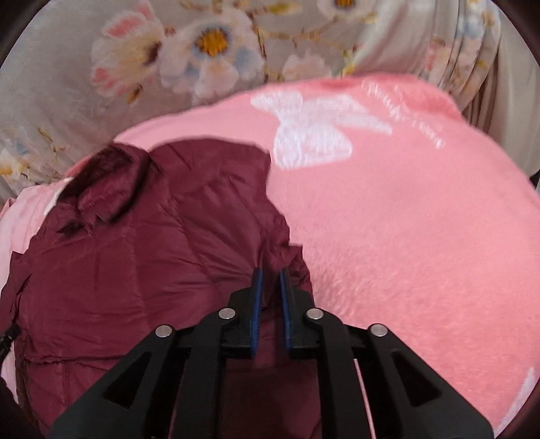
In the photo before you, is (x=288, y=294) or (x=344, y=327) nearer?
(x=344, y=327)

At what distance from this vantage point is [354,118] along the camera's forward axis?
282 millimetres

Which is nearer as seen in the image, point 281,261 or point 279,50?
point 281,261

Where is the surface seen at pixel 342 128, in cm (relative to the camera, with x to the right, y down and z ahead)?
(10.3, -12.8, 26.2)

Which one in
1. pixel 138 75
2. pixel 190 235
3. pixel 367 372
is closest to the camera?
pixel 367 372

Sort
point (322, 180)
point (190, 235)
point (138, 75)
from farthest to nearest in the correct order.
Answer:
point (138, 75) → point (322, 180) → point (190, 235)

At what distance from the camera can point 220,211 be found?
16.9cm

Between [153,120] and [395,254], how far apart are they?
0.49m

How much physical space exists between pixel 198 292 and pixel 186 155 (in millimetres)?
165

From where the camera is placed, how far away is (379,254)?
14.0 centimetres

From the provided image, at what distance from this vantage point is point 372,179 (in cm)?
19.2

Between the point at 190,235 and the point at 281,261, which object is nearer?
the point at 281,261

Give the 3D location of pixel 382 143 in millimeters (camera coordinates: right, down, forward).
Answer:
(148, -100, 232)

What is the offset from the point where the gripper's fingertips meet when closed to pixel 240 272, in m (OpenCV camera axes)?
(-0.021, 0.000, 0.008)

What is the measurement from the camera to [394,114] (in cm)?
30.0

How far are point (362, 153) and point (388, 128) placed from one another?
9.8 centimetres

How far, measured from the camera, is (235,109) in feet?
1.16

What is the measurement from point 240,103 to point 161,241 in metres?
0.34

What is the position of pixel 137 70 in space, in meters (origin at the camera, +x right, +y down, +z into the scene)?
(-0.262, -0.293, 0.266)

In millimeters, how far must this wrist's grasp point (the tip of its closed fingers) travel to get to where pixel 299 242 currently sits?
41

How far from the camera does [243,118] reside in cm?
31.7

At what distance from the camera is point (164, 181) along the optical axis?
0.691ft

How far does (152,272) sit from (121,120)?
0.41 m

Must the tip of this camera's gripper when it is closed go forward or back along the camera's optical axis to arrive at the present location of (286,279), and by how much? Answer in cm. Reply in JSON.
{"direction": "back", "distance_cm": 2.2}

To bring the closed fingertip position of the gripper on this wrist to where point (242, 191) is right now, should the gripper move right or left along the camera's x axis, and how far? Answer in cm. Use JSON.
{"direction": "left", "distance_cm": 2.5}

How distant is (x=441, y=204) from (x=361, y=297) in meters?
0.14

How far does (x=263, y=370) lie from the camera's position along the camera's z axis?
0.307ft
